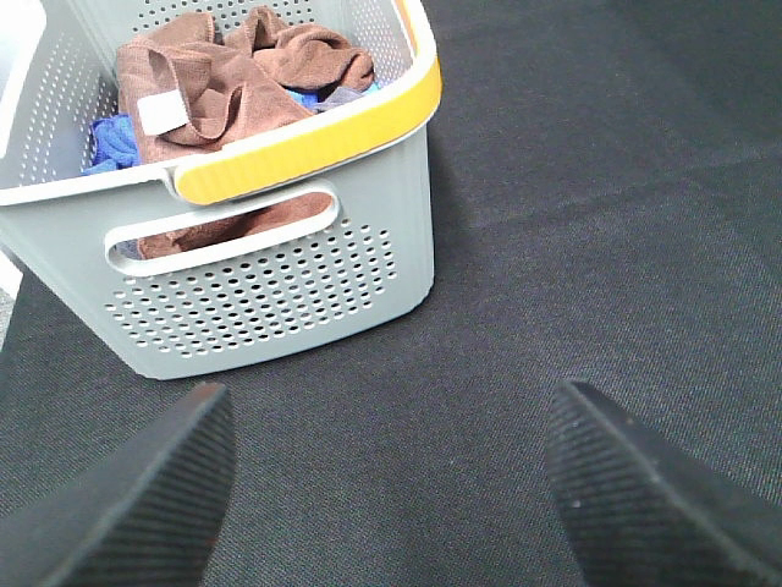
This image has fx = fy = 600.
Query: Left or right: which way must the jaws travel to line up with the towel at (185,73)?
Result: left
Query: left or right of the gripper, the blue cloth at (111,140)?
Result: left
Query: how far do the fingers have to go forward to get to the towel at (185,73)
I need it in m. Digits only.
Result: 0.408
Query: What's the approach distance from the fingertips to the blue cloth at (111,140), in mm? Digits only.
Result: 387
